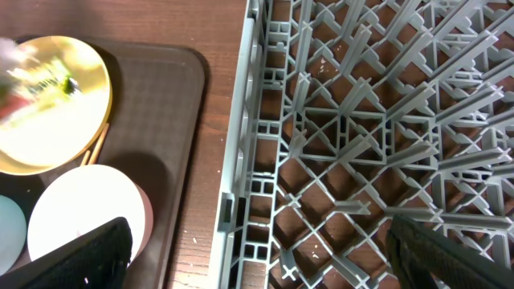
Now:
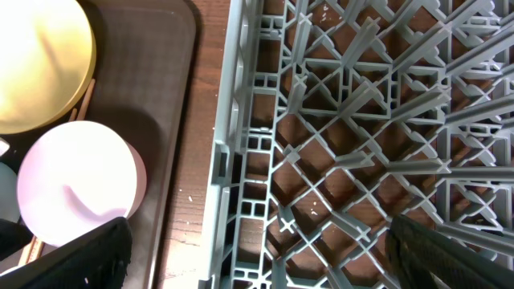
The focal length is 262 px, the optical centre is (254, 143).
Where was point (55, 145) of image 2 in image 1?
[68, 187]
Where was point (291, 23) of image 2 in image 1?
[292, 75]
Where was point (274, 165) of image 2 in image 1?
[276, 209]
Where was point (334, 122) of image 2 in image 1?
[333, 167]
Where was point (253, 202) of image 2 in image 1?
[256, 245]
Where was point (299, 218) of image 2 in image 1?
[301, 262]
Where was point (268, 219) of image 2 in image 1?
[271, 262]
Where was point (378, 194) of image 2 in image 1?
[378, 238]
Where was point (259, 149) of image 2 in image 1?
[261, 193]
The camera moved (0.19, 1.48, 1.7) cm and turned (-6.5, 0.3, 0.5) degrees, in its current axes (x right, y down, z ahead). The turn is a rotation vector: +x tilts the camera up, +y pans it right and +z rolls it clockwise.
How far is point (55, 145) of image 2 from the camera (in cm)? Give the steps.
In image 1: (68, 187)
Lens distortion: small
Corrected for the turn = (68, 187) rotated by (6.5, -0.3, -0.5) degrees = (69, 159)
Parallax in x = 69 − 55 = 14 px
Pixels from centre = 69 − 254 = -185 px
Depth = (focal length × move right − pixels from centre × move ahead) ÷ parallax = (262 × 0.19 − (-185) × 1.7) ÷ 14 = (49.78 − (-314.5)) ÷ 14 = 364.28 ÷ 14 = 26.0 cm
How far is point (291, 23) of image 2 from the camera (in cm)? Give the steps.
In image 1: (292, 75)
Lens distortion: small
Corrected for the turn = (292, 75) rotated by (6.5, -0.3, -0.5) degrees = (291, 42)
Parallax in y = 42 − 23 = 19 px
Pixels from centre = 42 − 143 = -101 px
Depth = (focal length × move down − pixels from centre × move ahead) ÷ parallax = (262 × 1.48 − (-101) × 1.7) ÷ 19 = (387.76 − (-171.7)) ÷ 19 = 559.46 ÷ 19 = 29.4 cm
